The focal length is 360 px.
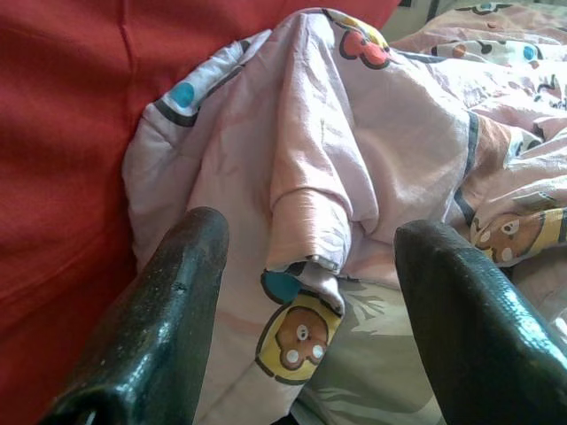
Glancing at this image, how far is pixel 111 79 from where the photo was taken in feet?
0.847

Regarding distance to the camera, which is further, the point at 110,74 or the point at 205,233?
the point at 110,74

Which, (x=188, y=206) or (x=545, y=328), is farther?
(x=188, y=206)

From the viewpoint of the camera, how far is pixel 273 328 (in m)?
0.278

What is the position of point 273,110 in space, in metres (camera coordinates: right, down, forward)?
(-0.008, -0.076, 0.271)

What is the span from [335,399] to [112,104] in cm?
31.6

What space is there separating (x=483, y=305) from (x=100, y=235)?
1.101 feet

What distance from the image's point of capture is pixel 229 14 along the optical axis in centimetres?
35.0

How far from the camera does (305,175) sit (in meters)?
0.223

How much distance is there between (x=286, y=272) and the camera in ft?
0.780

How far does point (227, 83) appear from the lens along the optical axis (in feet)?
1.091

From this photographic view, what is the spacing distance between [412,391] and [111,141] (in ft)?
1.048

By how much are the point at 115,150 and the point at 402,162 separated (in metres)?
0.245

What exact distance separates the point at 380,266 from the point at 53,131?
270mm

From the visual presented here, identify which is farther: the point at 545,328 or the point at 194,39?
the point at 194,39

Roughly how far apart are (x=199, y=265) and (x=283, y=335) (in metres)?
0.225

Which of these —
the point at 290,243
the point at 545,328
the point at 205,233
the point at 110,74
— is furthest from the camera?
the point at 110,74

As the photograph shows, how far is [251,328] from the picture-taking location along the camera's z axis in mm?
273

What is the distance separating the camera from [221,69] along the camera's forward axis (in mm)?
369

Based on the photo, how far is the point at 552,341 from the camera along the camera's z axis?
0.055 m

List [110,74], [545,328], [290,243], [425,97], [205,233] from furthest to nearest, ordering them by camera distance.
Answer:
[425,97]
[110,74]
[290,243]
[205,233]
[545,328]

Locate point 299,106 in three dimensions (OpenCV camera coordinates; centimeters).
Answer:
(1.1, -7.2, 24.5)

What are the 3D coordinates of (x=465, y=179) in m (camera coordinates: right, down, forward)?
(0.159, -0.027, 0.310)
